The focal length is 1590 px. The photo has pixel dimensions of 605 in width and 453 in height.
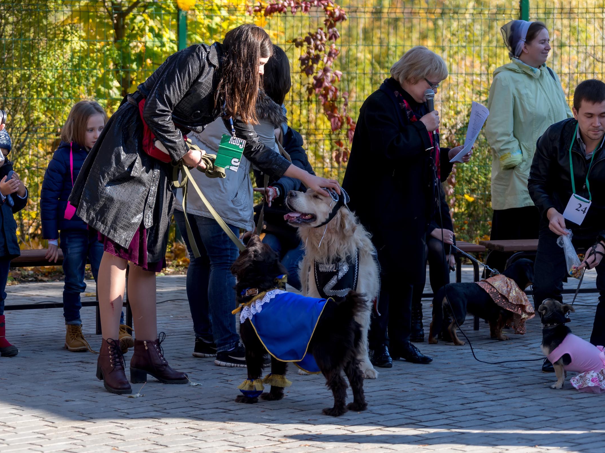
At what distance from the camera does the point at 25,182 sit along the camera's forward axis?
19598 mm

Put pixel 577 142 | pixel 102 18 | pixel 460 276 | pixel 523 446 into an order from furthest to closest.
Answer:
pixel 102 18, pixel 460 276, pixel 577 142, pixel 523 446

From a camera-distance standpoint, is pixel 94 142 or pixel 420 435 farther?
pixel 94 142

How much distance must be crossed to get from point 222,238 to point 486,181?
11.6m

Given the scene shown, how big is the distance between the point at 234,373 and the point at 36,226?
9772mm

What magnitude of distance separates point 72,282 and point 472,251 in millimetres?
4166

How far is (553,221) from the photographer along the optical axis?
34.7 ft

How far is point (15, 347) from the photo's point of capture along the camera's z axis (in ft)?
38.9

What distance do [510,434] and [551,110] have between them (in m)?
7.81

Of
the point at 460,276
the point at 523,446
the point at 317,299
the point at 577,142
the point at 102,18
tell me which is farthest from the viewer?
the point at 102,18

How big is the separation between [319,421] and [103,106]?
1168 cm

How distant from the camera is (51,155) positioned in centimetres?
1956

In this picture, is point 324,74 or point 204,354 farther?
point 324,74

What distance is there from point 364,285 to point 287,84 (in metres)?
1.62

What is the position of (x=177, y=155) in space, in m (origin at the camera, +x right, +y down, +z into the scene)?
(-0.69, -0.39, 8.74)

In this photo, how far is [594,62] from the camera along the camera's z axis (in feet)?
69.5

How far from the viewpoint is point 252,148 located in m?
9.45

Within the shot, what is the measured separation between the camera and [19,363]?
11.3 m

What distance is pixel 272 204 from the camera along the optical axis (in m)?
12.2

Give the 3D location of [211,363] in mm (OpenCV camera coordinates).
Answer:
(-653, 978, 11340)

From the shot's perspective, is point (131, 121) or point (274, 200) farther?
point (274, 200)

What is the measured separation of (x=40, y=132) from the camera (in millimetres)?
19628

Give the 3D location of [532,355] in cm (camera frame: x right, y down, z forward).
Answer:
(173, 97, 1189)
